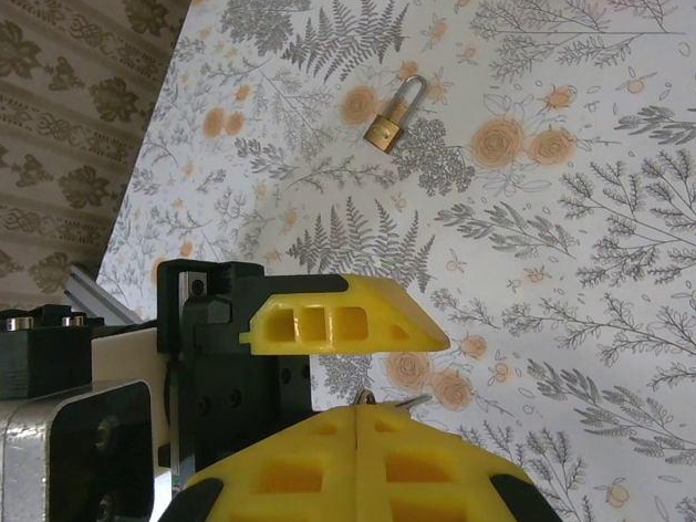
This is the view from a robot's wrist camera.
> Which lies at a shorter distance from the camera: the brass padlock at 393,115 or the spot at 587,369? Tell me briefly.
It looks like the spot at 587,369 is nearer.
> Tell me the distance from the camera to the spot at 339,432. Tell me briefly.
I'd say 7.7 cm.
> Determine whether the spot at 504,127 or the spot at 215,73 is closer to the camera. Tell me briefly.
The spot at 504,127 is the nearer one.
> The spot at 257,76 is how far from the camera? Tell me briefly.
The spot at 257,76 sits about 51.2 cm away.
> What is the depth value of the spot at 652,419? Tell me briefly.
Somewhere near 26.5 cm.
> What's the distance between the spot at 215,73 and the brass padlock at 393,115? Tell me briefly.
~28.6 cm
> What is the distance between the camera and the spot at 236,254? Tell me briefly.
48.6 cm.
